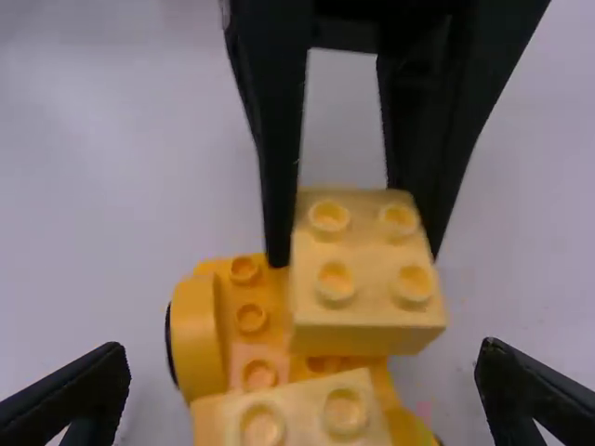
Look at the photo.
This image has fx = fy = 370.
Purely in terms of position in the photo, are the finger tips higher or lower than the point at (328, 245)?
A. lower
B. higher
A. lower
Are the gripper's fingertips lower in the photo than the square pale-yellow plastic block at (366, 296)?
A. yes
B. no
A. yes
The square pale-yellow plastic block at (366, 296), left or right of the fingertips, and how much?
Right 0.013 m.
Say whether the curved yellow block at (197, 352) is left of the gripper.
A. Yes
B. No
A. Yes
